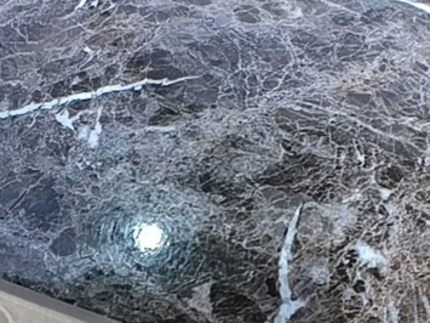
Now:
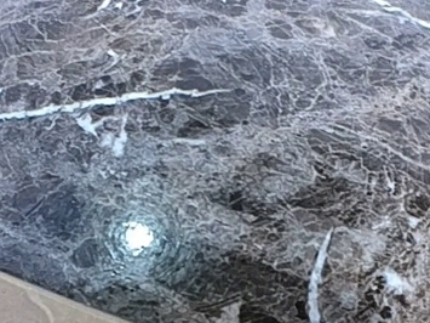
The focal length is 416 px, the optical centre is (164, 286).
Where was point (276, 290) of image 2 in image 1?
[246, 268]
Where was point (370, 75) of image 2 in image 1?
[337, 52]
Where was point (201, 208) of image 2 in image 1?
[172, 192]
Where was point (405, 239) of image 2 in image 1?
[377, 211]
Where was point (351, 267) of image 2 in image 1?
[322, 242]
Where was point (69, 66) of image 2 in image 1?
[48, 65]
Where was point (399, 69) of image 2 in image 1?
[367, 44]
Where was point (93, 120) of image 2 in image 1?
[71, 115]
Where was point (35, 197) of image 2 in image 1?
[18, 191]
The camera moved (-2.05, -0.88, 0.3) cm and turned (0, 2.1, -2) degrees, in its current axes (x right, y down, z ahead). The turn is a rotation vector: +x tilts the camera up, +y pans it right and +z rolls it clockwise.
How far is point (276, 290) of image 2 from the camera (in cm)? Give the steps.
In image 1: (246, 268)
Lens distortion: small
Corrected for the turn = (246, 268) rotated by (0, -2.1, 2) degrees = (231, 271)
Shift in x = 231 - 276 = -45 px
Pixels from centre = 231 - 164 = 67 px
Depth = (focal length * move right - pixels from centre * move ahead) / shift = (416 * (-2.05) - 67 * 0.3) / (-45) = (-852.8 - 20.1) / (-45) = -872.9 / (-45) = 19.4 cm
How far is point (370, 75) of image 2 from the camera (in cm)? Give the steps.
In image 1: (337, 52)
Lens distortion: too large to triangulate
Depth ≈ 18.8 cm
